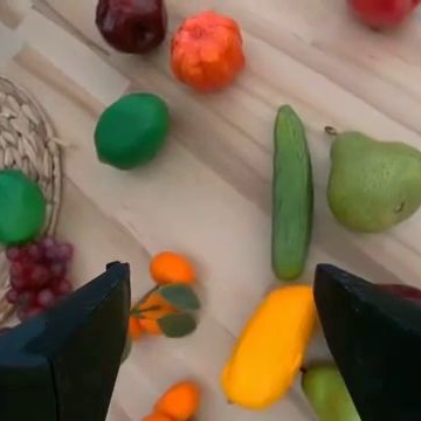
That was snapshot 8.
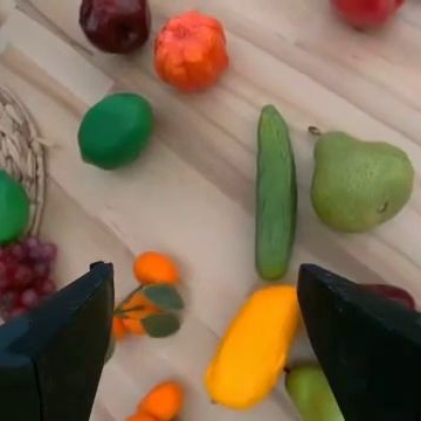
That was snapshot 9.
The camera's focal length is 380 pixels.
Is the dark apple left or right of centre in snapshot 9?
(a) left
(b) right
a
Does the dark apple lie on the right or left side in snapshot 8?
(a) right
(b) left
b
